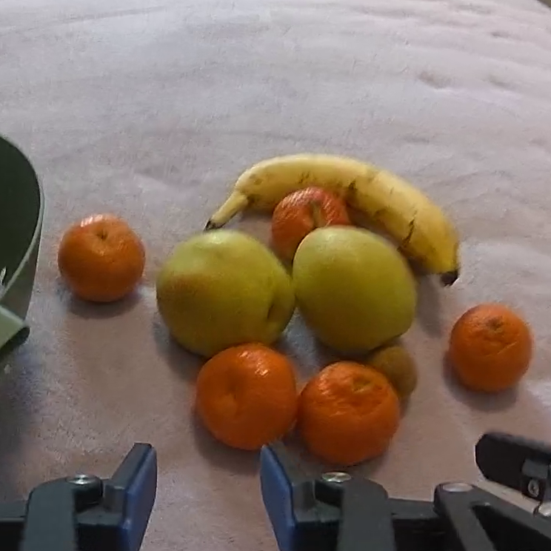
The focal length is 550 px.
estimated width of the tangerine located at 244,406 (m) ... 0.044
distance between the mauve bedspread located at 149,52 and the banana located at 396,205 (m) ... 0.331
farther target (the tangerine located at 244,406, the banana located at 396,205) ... banana
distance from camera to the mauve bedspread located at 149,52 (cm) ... 50.3
